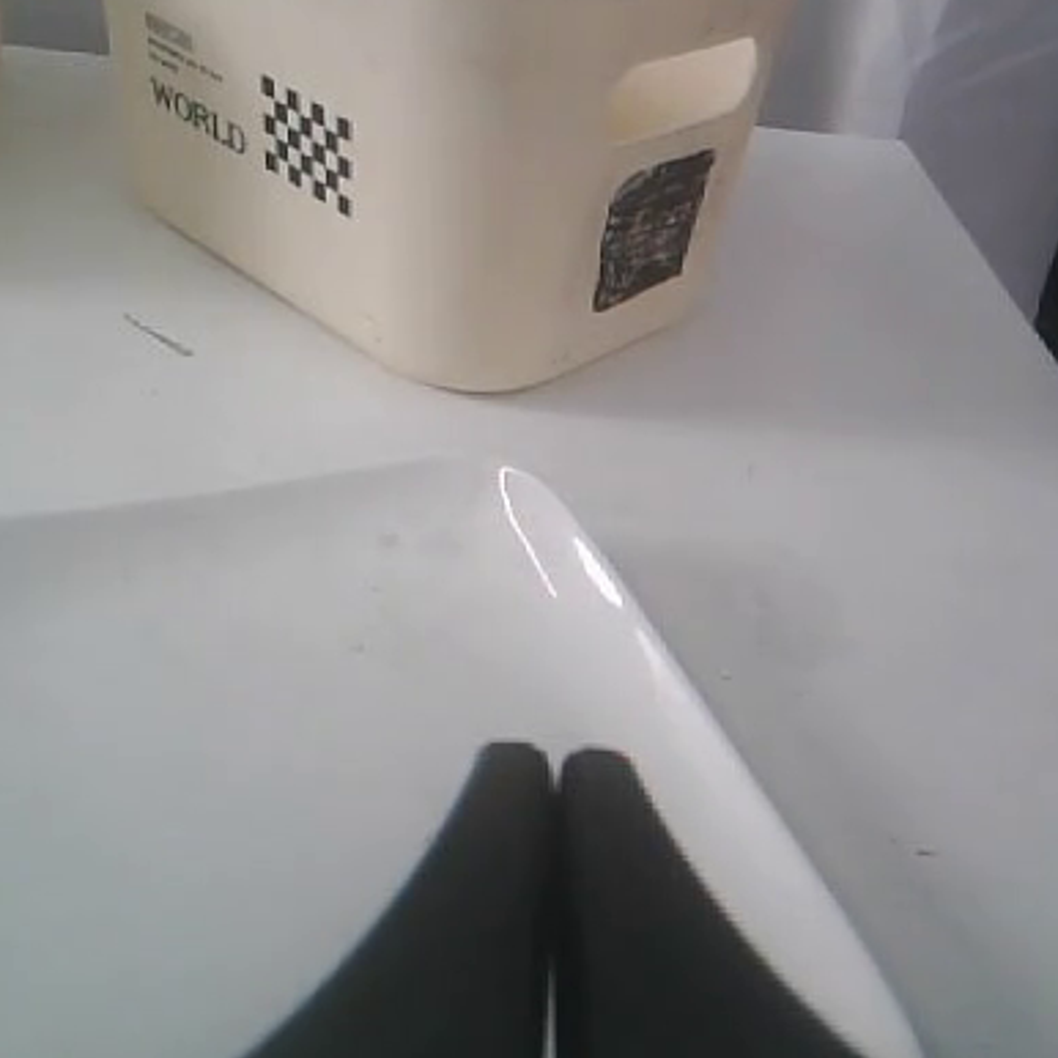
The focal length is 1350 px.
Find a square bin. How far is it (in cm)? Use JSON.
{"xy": [475, 121], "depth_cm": 39.4}
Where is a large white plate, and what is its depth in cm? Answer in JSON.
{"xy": [91, 779], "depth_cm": 31.9}
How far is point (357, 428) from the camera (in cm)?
45.4
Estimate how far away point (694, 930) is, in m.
0.084
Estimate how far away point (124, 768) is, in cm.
32.2
